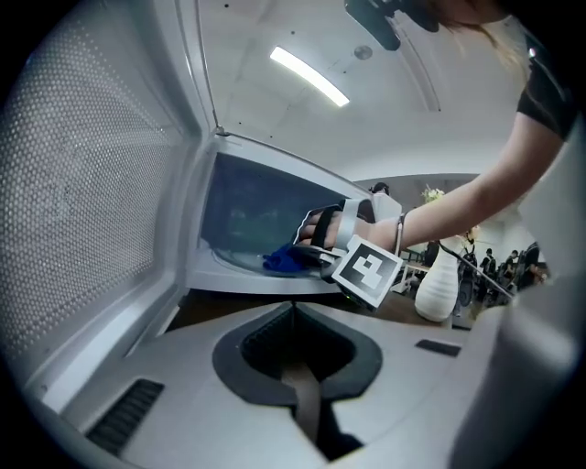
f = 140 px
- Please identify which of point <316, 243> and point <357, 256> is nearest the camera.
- Point <357, 256>.
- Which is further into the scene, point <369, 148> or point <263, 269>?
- Point <369, 148>.
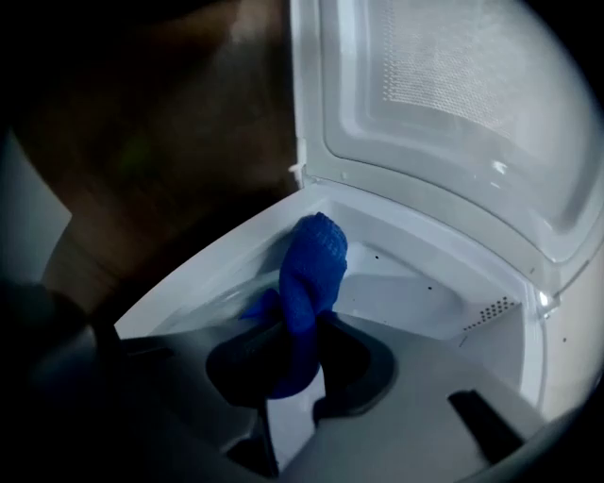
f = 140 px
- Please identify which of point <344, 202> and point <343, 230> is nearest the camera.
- Point <344, 202>.
